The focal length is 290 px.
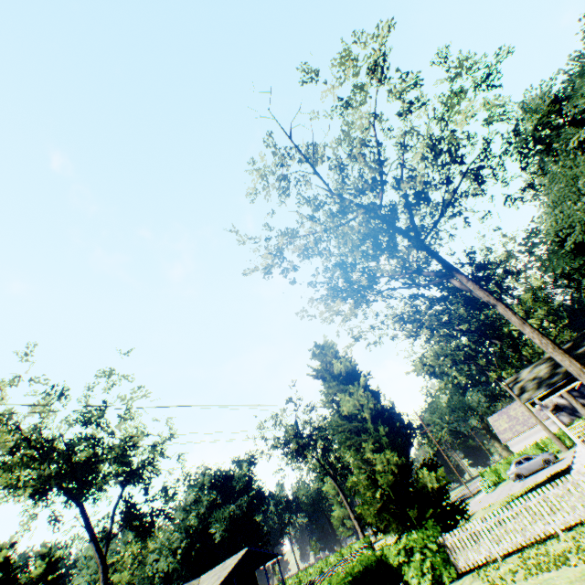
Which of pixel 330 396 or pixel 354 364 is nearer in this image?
pixel 330 396

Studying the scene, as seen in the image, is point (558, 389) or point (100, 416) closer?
point (100, 416)

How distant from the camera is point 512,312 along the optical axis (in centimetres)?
1477

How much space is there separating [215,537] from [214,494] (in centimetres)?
624

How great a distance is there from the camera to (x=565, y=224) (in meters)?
25.1

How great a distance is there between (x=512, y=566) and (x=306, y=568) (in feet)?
143

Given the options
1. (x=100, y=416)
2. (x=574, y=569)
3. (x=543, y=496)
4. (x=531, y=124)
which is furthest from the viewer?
(x=531, y=124)

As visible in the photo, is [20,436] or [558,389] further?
[558,389]

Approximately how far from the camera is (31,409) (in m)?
22.9

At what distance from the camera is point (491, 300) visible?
1534 cm

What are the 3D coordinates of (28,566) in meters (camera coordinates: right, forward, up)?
(-71.79, 79.62, -74.52)

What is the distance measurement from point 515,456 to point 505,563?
1366 inches

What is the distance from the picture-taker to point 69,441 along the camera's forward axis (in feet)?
74.2

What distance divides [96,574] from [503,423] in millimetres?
104009

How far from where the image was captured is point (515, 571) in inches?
386

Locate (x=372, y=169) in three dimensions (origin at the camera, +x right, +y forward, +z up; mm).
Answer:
(3719, 13602, 5717)

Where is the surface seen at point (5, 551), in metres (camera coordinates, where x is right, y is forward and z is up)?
(-47.60, 48.44, -42.91)

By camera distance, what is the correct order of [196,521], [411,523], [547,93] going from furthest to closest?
[196,521]
[547,93]
[411,523]

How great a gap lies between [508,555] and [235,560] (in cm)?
3717

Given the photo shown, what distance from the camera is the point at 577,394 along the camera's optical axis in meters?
45.3

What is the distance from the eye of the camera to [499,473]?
3775 cm

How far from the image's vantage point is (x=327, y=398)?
23953 millimetres

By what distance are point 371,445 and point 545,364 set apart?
14591 millimetres
